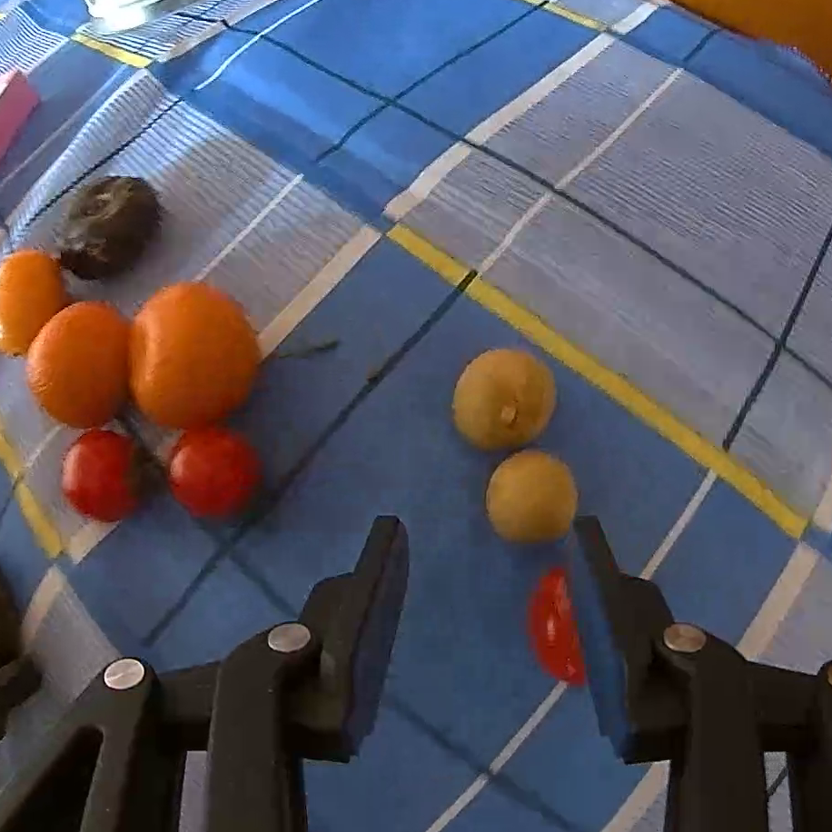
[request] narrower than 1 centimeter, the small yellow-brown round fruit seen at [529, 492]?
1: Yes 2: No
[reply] 2
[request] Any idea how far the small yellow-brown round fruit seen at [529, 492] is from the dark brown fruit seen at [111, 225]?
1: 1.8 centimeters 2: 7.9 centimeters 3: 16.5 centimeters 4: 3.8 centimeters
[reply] 3
